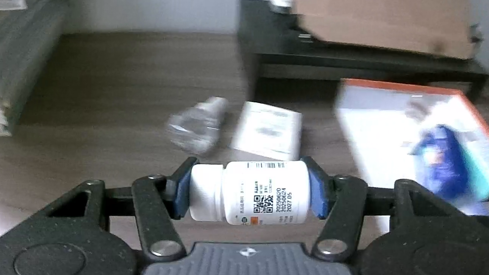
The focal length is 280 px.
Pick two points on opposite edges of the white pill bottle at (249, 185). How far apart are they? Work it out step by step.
Physical size ≈ 3.0 cm
Opposite edges: (249, 161), (249, 225)
Size in pixels = 225 - 161 = 64 px
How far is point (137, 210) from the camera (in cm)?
7.8
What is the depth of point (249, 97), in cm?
36.9
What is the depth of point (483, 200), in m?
0.24
